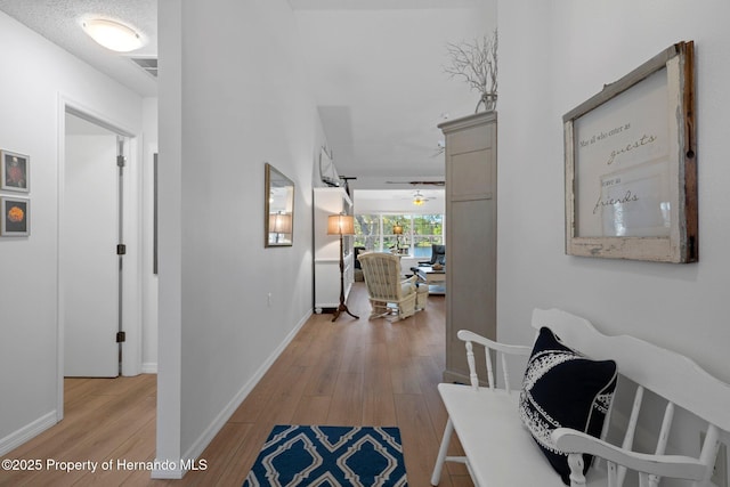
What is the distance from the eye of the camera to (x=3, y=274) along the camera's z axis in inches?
73.2

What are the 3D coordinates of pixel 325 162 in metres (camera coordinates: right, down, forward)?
(-0.73, -1.49, 6.41)

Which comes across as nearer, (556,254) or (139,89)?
(556,254)

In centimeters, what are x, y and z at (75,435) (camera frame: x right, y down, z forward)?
(-168, 111, 202)

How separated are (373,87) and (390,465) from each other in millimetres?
5044

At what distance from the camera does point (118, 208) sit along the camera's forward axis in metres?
2.84

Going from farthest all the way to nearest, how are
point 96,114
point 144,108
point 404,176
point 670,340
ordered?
point 404,176 → point 144,108 → point 96,114 → point 670,340

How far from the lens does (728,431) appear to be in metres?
0.76

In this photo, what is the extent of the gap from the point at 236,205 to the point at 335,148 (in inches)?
227

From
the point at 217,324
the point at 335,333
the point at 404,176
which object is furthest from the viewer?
the point at 404,176

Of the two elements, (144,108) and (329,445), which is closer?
(329,445)

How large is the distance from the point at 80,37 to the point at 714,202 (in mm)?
3086

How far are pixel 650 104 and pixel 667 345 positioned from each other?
2.31 feet

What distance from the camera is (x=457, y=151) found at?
2580mm

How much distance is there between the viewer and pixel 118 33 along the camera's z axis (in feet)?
6.49

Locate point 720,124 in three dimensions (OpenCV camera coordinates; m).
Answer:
(0.85, -0.28, 0.83)

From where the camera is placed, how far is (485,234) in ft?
8.02

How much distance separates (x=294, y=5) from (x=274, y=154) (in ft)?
6.27

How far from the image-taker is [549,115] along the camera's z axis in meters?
1.69

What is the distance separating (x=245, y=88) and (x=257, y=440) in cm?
230

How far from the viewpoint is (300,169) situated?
4.56m

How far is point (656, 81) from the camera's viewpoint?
3.30 ft

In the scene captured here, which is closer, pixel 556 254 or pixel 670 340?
pixel 670 340
